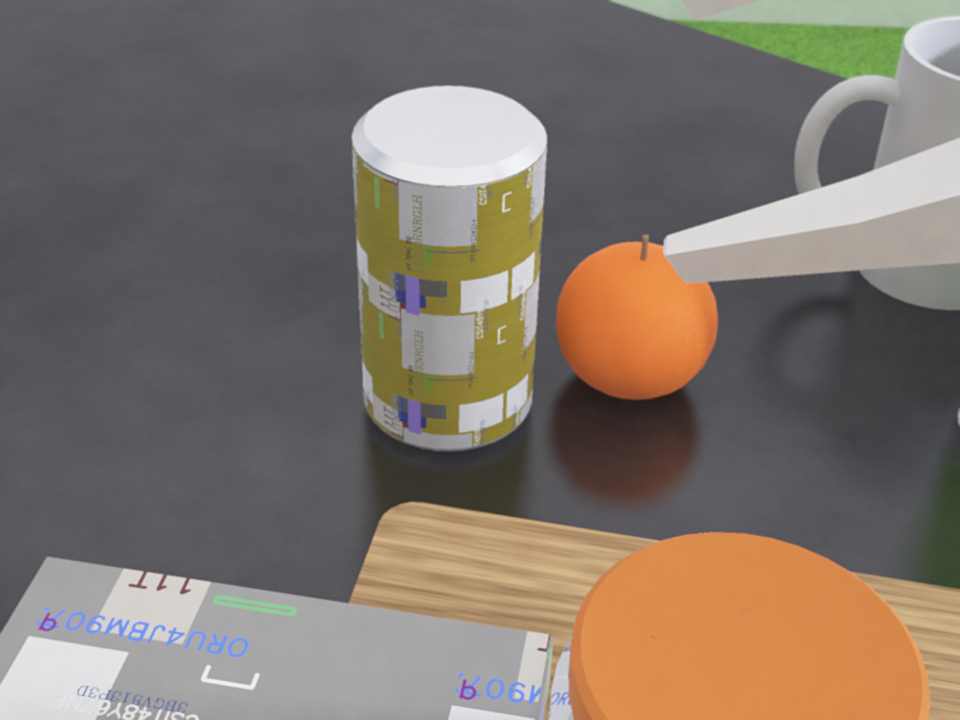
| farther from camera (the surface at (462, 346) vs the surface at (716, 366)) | The surface at (716, 366) |
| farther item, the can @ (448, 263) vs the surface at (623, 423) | The surface at (623, 423) |
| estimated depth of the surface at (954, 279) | 565 mm |
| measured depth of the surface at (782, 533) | 465 mm |
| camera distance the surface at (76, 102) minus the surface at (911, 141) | 168 mm |
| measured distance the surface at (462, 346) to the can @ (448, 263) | 36 mm |
